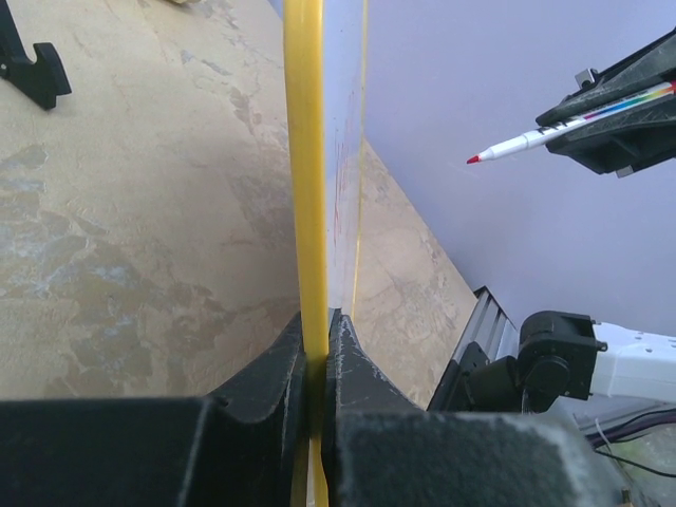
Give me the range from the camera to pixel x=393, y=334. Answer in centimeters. 44.7 centimeters.
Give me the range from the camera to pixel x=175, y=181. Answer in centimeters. 33.2 centimeters.
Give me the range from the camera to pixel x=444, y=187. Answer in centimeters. 71.6 centimeters.
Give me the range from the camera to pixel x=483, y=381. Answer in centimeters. 45.3 centimeters.
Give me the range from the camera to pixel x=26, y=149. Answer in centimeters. 25.4 centimeters.
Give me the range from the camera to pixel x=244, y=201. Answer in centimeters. 38.3 centimeters.
